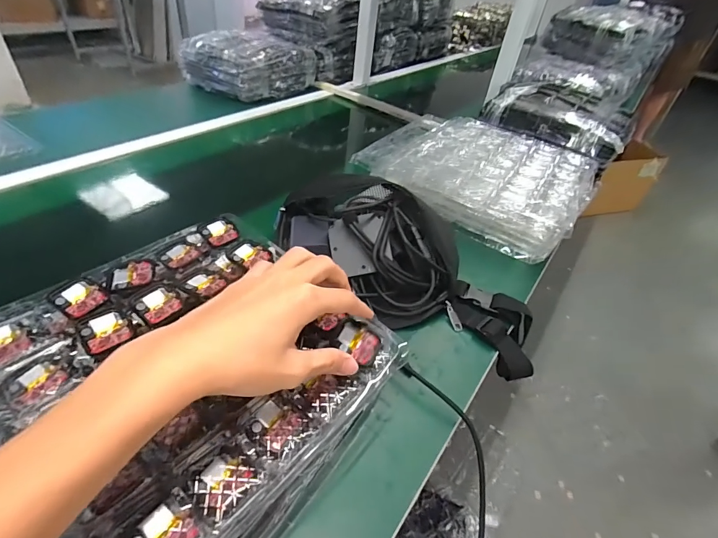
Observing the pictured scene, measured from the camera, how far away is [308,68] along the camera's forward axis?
1094 millimetres

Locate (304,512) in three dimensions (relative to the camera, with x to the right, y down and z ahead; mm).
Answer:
(-45, 200, 311)

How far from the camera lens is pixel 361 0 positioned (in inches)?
43.43

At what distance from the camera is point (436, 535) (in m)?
0.84

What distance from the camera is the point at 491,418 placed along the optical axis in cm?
117.6

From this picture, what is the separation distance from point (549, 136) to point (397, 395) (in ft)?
2.41

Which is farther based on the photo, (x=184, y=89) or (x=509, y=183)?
(x=184, y=89)

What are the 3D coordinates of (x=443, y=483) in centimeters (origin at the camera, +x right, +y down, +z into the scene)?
(20.9, 53.1, 94.0)

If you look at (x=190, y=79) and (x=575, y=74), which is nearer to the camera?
(x=190, y=79)

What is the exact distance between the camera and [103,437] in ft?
0.60

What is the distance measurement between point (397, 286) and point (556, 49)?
4.488 ft

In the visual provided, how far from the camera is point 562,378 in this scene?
1582 millimetres

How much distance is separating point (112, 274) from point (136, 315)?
6.8 cm

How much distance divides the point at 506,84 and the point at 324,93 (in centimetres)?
50.7

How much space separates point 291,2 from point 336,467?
4.016ft

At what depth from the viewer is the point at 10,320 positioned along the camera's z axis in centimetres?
33.3

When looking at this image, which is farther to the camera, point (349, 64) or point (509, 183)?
point (349, 64)

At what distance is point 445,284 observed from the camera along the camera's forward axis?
0.50 m

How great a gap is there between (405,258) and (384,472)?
0.873 feet

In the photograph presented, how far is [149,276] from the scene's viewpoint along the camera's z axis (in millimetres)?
375

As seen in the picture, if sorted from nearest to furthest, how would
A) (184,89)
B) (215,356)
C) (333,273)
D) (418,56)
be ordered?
(215,356) → (333,273) → (184,89) → (418,56)

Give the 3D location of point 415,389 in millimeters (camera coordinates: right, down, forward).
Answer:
(61, 131, 410)

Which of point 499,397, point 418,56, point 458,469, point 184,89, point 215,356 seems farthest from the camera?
point 418,56
